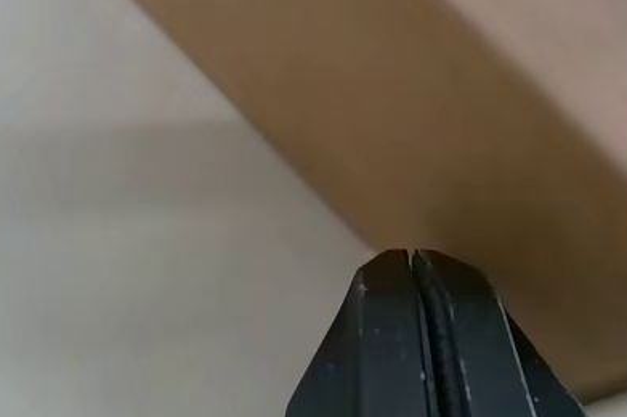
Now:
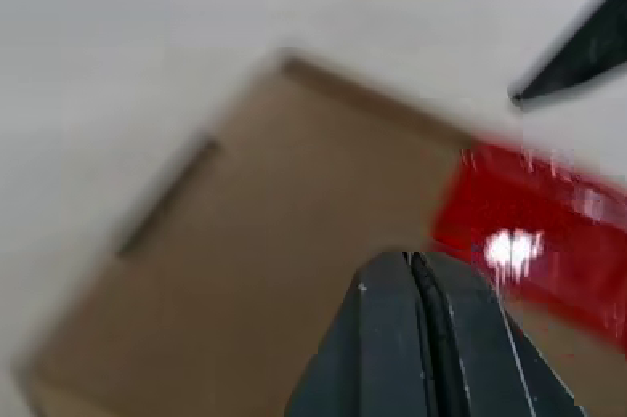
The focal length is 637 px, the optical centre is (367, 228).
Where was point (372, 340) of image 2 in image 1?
on the gripper
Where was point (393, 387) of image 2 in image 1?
on the gripper
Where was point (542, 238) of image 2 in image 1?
out of view
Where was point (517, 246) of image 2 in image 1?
out of view
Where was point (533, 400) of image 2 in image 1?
on the gripper
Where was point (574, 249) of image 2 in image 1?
out of view
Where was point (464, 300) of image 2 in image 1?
on the gripper
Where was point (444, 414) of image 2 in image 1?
on the gripper
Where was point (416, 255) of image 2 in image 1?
on the gripper
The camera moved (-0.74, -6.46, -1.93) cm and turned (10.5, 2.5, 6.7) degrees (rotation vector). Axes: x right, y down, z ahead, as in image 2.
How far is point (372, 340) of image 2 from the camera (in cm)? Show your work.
In image 1: it moves with the camera, so can't triangulate
Estimated depth ≈ 6.5 cm
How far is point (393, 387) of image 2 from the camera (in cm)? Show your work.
In image 1: it moves with the camera, so can't triangulate
Estimated depth ≈ 6.1 cm
